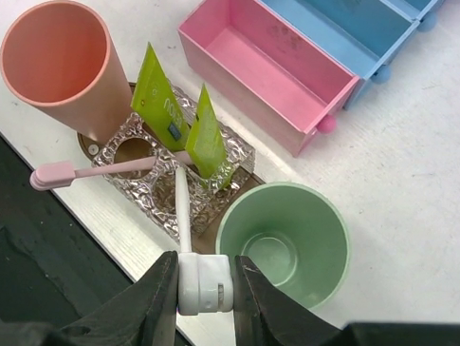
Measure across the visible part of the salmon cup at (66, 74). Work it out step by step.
Physical size ≈ 8.4 cm
Edge pixels: (45, 112), (100, 16)
Apparent size = √((100 - 45)² + (112 - 16)²) = 111 px
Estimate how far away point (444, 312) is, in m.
0.37
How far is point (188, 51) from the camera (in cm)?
39.3
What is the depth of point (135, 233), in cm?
41.2
